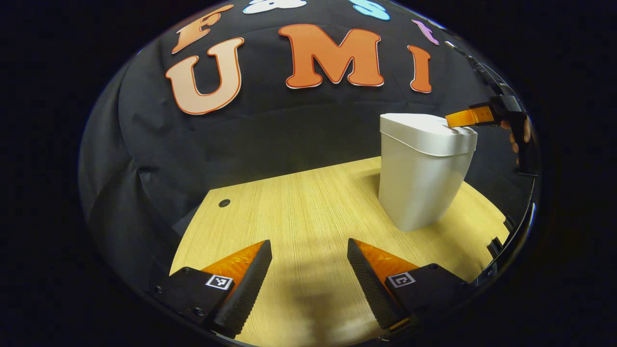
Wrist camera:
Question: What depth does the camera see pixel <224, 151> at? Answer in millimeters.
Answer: 490 mm

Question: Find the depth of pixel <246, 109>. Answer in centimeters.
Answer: 40.9 cm

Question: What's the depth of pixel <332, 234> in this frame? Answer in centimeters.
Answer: 30.7 cm

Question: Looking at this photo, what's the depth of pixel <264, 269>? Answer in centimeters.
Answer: 10.9 cm

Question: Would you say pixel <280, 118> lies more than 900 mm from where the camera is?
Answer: no

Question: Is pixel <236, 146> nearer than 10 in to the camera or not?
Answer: no

